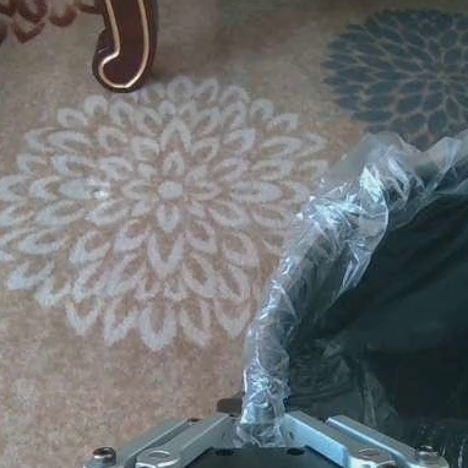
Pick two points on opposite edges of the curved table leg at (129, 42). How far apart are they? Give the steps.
Actual size ≈ 8.1 cm
Endpoints: (99, 39), (156, 46)
Apparent size = √((156 - 99)² + (46 - 39)²) = 57 px
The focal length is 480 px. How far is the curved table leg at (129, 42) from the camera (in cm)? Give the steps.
Depth = focal length × actual size / apparent size = 480 × 8.1 / 57 = 68.2 cm
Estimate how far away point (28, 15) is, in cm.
79.0
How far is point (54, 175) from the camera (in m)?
0.625
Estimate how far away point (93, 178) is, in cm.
62.5
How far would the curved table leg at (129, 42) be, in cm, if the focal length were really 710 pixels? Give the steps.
Depth = focal length × actual size / apparent size = 710 × 8.1 / 57 = 100.9 cm
